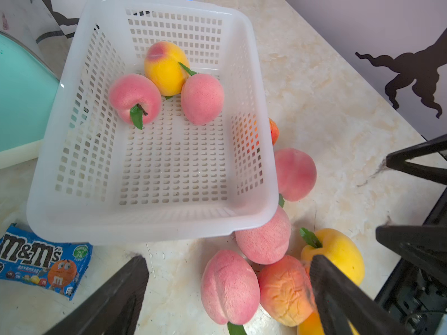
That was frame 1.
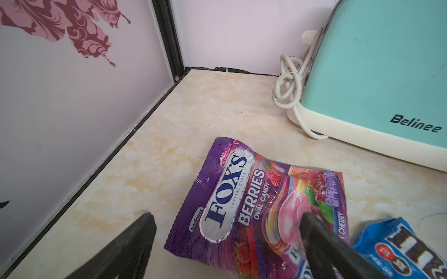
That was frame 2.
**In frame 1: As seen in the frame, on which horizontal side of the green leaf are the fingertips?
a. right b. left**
b

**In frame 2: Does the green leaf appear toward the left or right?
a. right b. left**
a

